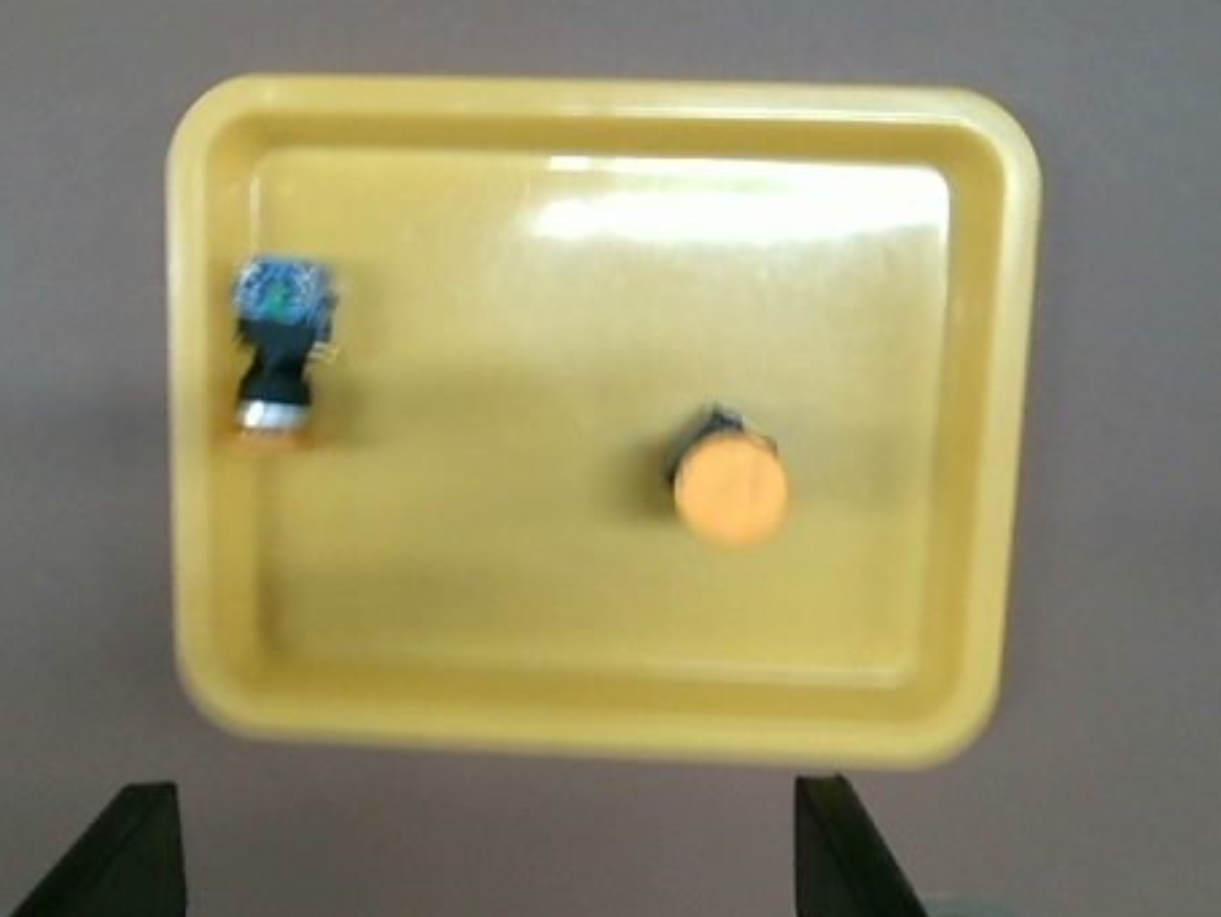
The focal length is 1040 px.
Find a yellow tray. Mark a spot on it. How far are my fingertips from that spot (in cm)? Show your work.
Where the fingertips would meet: pixel (489, 797), depth ≈ 16.4 cm
Yellow tray: pixel (579, 264), depth ≈ 42.5 cm
Ahead = object depth − fingertip depth = 42.5 − 16.4 = 26.1 cm
Right of the fingertips ≈ 2.0 cm
Down from the fingertips ≈ -12.2 cm
Total distance = √(ahead² + right² + down²) = √(26.1² + 2.0² + (-12.2)²) = 28.9 cm
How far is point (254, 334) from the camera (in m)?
0.407
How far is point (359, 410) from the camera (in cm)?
43.8
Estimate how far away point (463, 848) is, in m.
0.459
